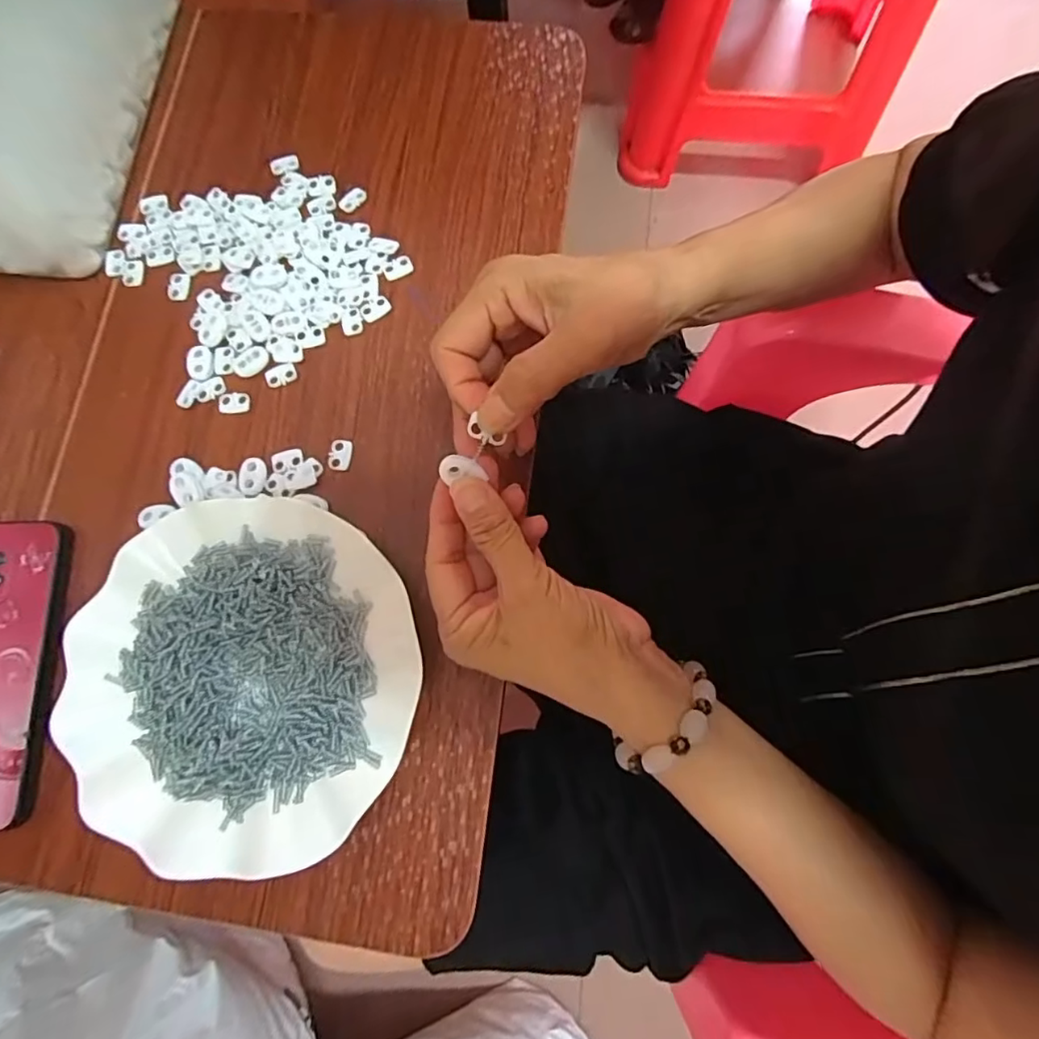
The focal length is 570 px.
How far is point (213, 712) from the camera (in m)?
0.29
